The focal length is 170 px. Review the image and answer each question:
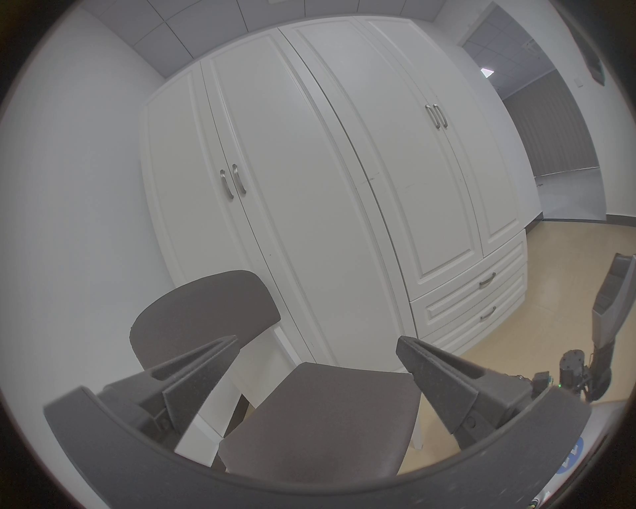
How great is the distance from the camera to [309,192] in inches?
20.03

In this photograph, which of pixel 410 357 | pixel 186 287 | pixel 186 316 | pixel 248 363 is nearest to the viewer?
pixel 410 357

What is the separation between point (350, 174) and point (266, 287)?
1.470 ft

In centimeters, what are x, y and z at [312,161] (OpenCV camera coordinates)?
(-1.5, -29.1, 49.6)

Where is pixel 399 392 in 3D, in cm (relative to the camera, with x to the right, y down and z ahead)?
(16.8, 27.9, 27.1)

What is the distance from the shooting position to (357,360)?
23.11 inches

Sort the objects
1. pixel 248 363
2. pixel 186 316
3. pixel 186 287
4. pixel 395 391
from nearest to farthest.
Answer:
pixel 395 391
pixel 186 316
pixel 186 287
pixel 248 363

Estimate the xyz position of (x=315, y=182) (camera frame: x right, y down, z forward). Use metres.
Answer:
(-0.006, -0.225, 0.505)

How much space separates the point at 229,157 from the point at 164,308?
48.9cm

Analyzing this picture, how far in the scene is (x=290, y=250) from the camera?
0.531m

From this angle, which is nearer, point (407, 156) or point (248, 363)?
point (407, 156)

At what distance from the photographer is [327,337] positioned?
572 mm

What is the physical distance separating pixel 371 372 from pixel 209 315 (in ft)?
1.366

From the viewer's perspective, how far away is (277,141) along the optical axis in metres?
0.486

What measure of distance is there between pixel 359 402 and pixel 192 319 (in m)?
0.410

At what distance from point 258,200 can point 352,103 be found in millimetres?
468

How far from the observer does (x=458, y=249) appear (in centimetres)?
53.8

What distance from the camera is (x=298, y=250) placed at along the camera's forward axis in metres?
0.531

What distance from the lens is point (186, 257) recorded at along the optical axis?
20.93 inches

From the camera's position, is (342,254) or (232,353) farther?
(342,254)

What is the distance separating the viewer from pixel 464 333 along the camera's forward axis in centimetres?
58.8

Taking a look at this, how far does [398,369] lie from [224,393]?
0.892m

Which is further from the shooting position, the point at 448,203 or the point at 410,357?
the point at 448,203
